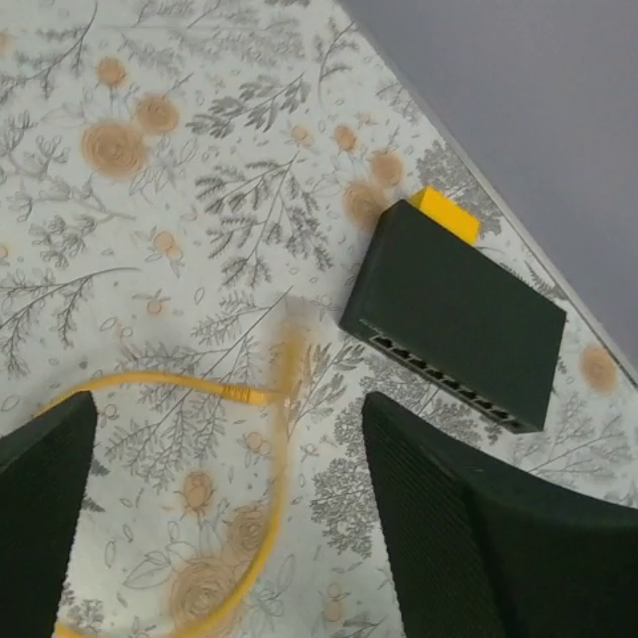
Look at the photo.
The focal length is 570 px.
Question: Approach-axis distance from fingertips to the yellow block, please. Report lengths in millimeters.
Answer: 246 mm

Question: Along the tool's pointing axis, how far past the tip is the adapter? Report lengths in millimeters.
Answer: 174 mm

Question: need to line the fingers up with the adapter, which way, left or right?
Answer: right

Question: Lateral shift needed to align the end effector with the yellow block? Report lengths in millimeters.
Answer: right by 141 mm

